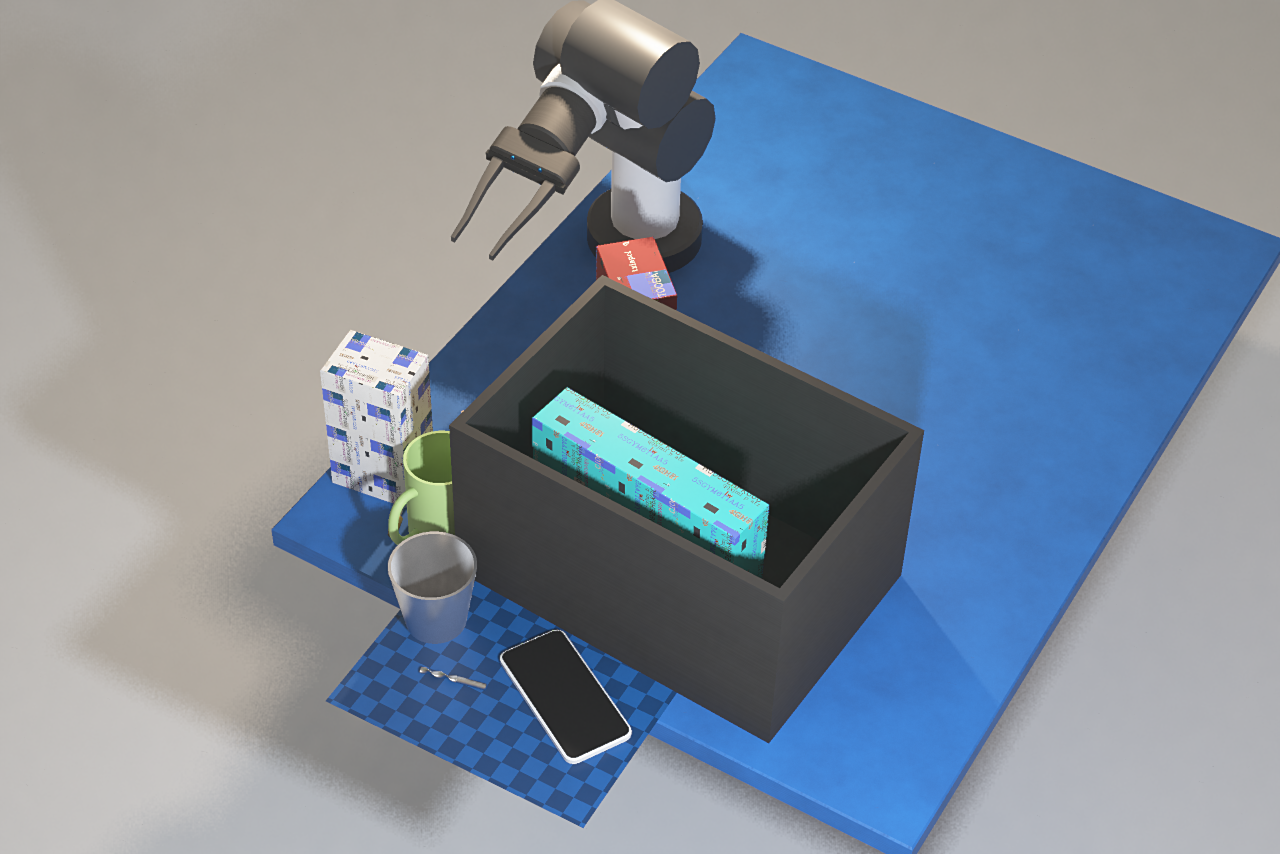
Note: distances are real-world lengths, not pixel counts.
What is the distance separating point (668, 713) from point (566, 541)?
0.659 feet

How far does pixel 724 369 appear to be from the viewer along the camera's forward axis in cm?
238.8

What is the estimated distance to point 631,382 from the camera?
8.176ft

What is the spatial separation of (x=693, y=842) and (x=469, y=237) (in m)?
1.17

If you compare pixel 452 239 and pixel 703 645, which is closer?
pixel 703 645

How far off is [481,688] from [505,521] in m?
0.17

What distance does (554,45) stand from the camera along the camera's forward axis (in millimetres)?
2603

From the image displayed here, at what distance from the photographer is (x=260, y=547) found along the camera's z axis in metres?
3.29

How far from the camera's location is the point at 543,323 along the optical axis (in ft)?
8.83

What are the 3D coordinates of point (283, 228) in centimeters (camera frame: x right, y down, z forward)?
(-56.5, -31.5, 373.9)

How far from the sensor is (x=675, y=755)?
306.1 centimetres

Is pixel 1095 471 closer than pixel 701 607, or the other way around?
pixel 701 607

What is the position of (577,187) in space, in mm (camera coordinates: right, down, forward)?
(-101, -388, 3822)

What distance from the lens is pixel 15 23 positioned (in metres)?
4.08

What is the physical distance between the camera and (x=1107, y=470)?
2.55 m

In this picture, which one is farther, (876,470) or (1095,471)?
(1095,471)

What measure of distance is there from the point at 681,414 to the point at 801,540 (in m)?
0.18

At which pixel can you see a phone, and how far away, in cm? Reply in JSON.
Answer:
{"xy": [565, 696], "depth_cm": 232.0}
